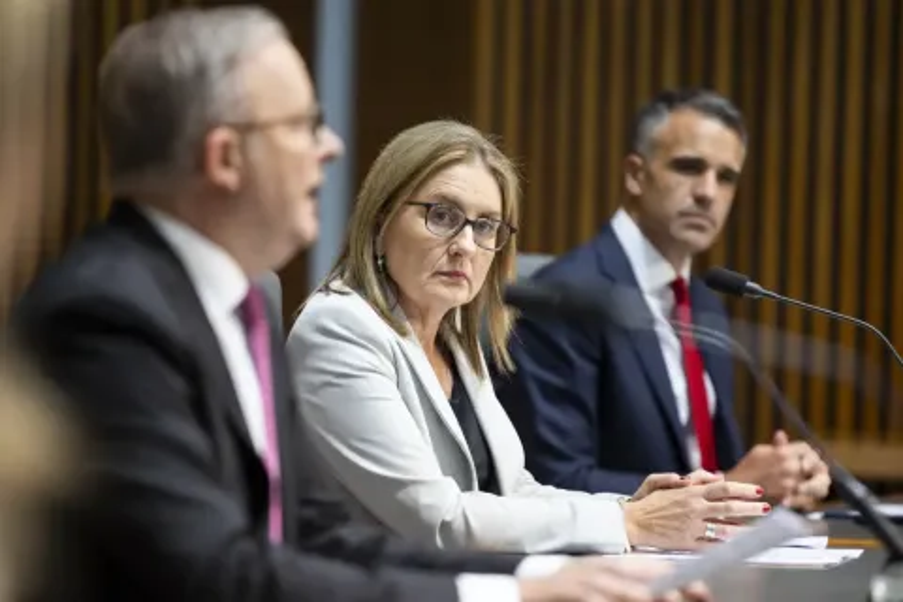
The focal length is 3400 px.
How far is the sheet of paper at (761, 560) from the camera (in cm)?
538.7
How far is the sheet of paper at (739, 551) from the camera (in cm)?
340.0
